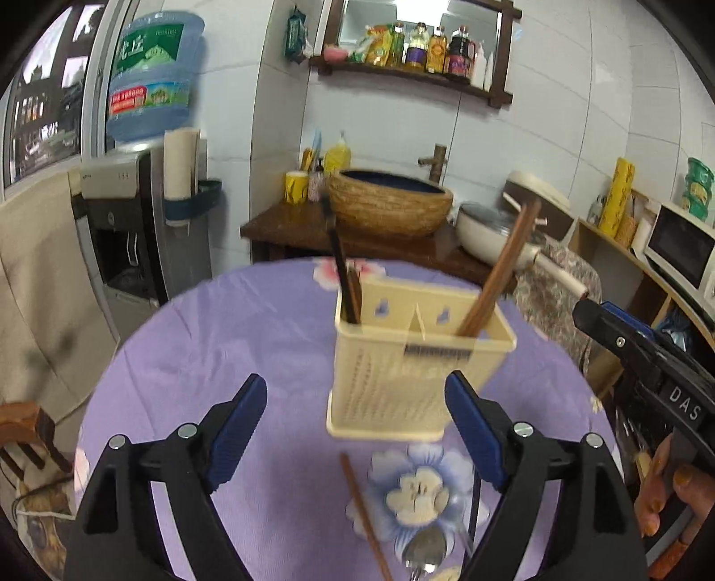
> Please tell me the depth of pixel (285, 367) as seen from the camera. [cm]
33
> What distance is the cream utensil holder at pixel (402, 358) from the camera at in cm?
19
> Depth comparison between pixel (464, 334) and pixel (567, 241): which is farther?
pixel (567, 241)
> What's the z-distance of the loose brown chopstick at pixel (364, 514) from the camera in cm?
19
> What's the depth to pixel (446, 324) in cm?
26
